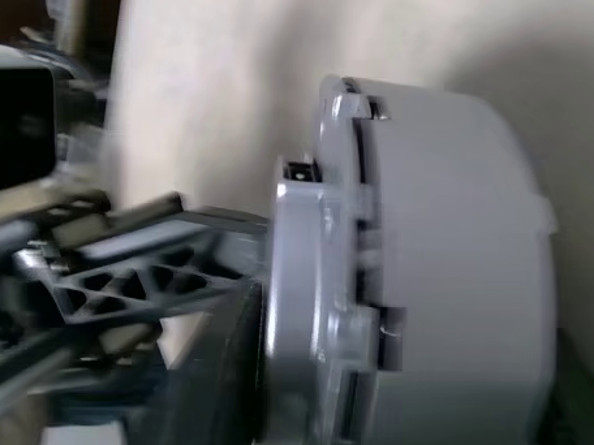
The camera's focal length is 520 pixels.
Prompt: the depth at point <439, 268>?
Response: Its depth is about 6.3 cm.

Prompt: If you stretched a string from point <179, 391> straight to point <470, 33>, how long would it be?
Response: Around 9.6 cm.

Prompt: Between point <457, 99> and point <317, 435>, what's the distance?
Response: roughly 5.6 cm

